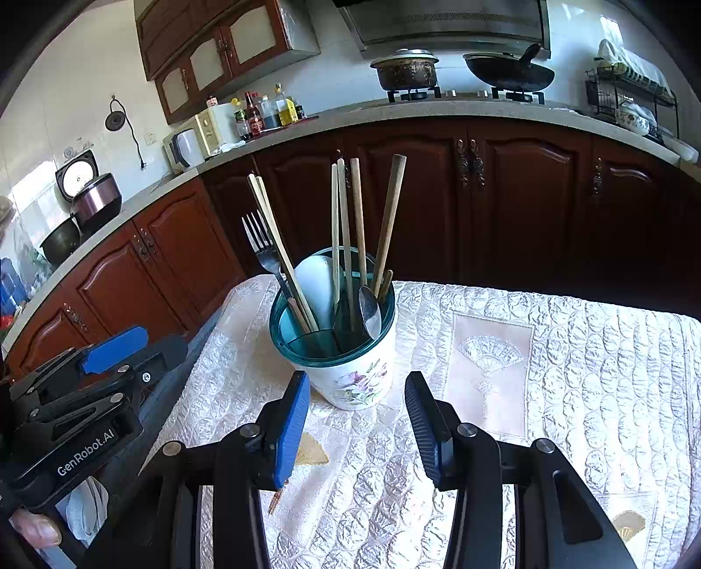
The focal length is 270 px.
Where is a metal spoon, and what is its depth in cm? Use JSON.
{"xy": [369, 308], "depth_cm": 19.9}
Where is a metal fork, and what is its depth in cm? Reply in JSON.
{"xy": [259, 241], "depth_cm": 24.4}
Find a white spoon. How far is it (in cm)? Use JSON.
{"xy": [317, 280], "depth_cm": 27.6}
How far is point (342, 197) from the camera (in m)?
0.244
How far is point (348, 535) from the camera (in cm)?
18.7
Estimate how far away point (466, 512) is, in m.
0.048
